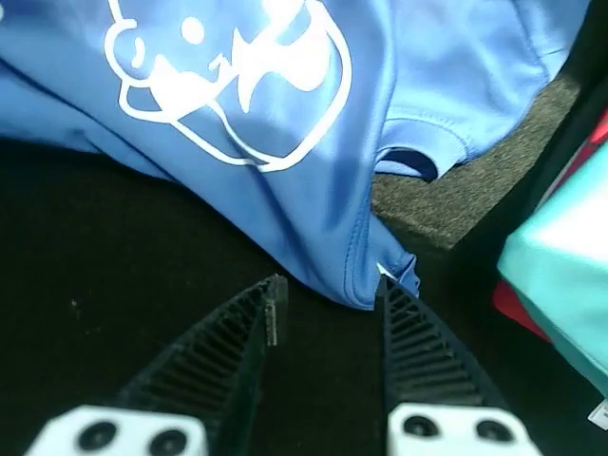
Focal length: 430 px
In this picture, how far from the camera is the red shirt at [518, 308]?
223 mm.
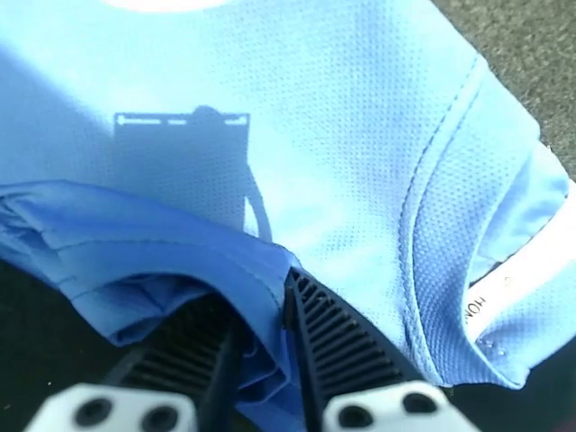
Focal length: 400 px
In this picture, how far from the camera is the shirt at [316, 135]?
127 mm.
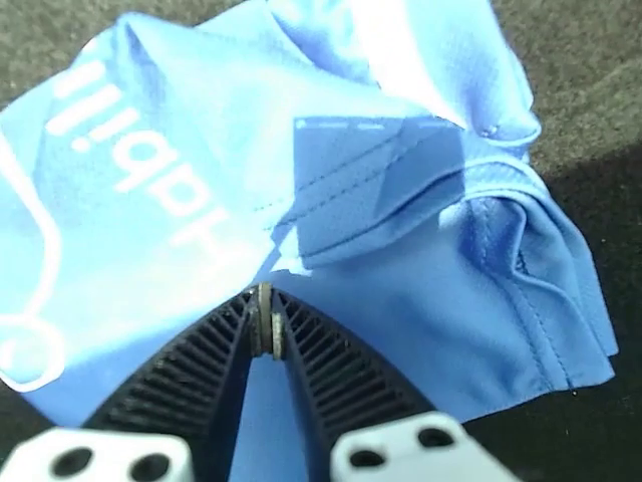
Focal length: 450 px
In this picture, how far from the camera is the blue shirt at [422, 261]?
145 mm.
